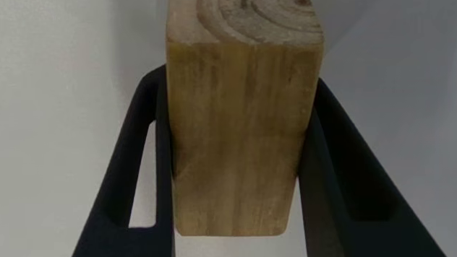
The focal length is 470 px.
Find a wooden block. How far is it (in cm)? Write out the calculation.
Pixel: (243, 102)
Edge pixels: (168, 105), (312, 105)
Apparent size = 312 - 168 = 144 px
Physical size ≈ 2.9 cm
Depth = focal length * physical size / apparent size = 470 * 2.9 / 144 = 9.5 cm
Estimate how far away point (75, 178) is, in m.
0.156
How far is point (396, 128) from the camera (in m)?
0.133
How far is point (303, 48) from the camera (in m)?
0.085
